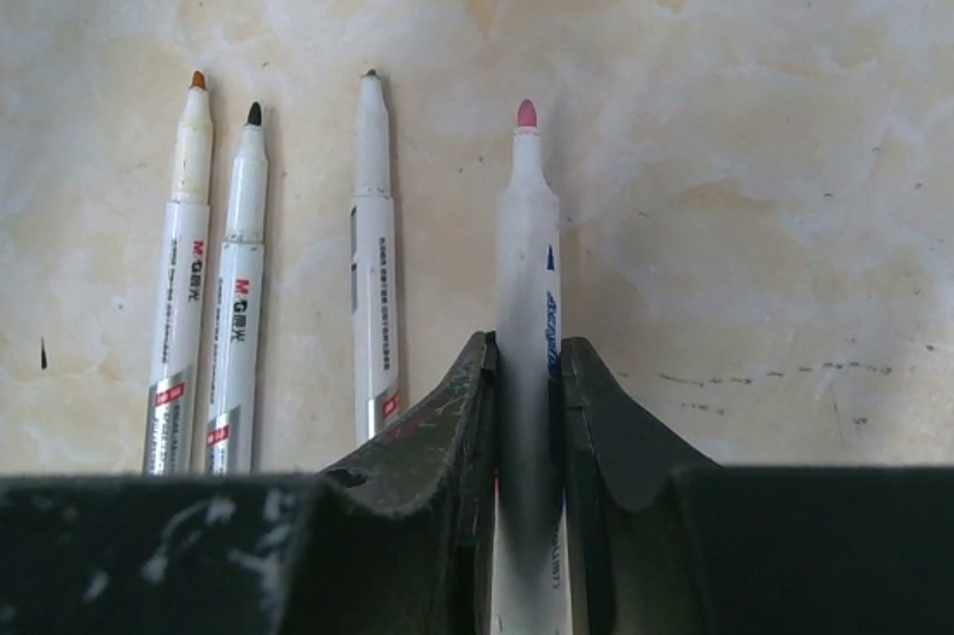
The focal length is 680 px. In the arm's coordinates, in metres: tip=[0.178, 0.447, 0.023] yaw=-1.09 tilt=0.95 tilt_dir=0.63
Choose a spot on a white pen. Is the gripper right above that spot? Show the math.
White pen: at (229, 440)
Where the gripper would land: (536, 355)
Gap right in the picture: about -0.077 m
Gap up in the picture: about -0.022 m
Picture right, in the arm's axes = (cos(yaw), sin(yaw)) = (cos(-1.09), sin(-1.09)) = (0.462, -0.887)
Picture up, in the arm's axes = (-sin(yaw), cos(yaw)) = (0.887, 0.462)
Move = gap right * picture right + gap up * picture up = -0.077 * (0.462, -0.887) + (-0.022) * (0.887, 0.462) = (-0.055, 0.058) m
New position = tip + move = (0.178, 0.447) + (-0.055, 0.058) = (0.123, 0.505) m
Distance to move = sqrt((-0.055)^2 + 0.058^2) = 0.080 m
Lined up (within 0.02 m)? 0.080 >= 0.02, so no
